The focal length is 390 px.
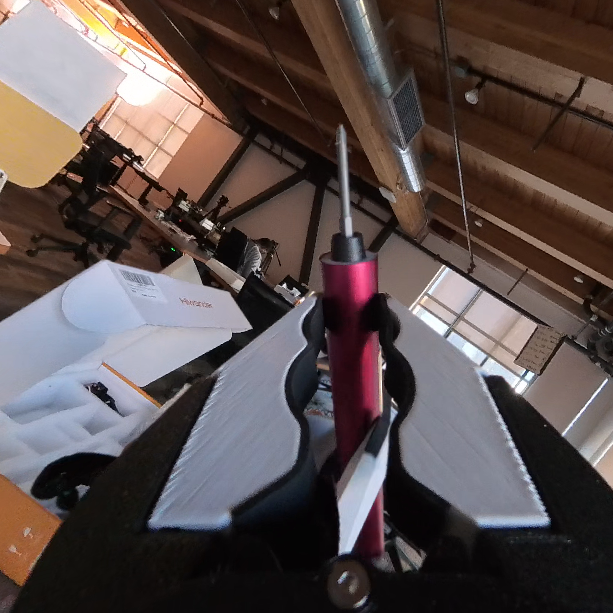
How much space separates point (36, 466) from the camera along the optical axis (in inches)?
20.57

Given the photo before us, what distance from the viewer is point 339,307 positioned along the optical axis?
0.434 ft

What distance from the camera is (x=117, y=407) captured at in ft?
2.460

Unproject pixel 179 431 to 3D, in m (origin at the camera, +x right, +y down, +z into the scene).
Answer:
(-0.025, 0.026, 0.081)

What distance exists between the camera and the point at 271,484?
6.7 cm

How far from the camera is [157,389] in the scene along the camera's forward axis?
1318 mm

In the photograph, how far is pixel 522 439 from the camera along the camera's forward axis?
71mm

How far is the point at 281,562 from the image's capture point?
0.467ft

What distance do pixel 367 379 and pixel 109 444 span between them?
0.618 meters

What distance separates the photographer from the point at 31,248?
353.2cm

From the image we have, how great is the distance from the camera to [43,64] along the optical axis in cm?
105.9

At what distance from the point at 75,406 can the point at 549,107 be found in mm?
3756

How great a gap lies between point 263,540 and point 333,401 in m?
0.089

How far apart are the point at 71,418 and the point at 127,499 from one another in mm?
665

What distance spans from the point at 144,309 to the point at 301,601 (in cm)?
43.4

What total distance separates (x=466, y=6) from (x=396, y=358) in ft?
11.330

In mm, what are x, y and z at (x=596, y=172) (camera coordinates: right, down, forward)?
(2494, -1141, 3112)

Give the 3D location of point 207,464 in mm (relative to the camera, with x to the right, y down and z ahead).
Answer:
(-18, 30, 73)
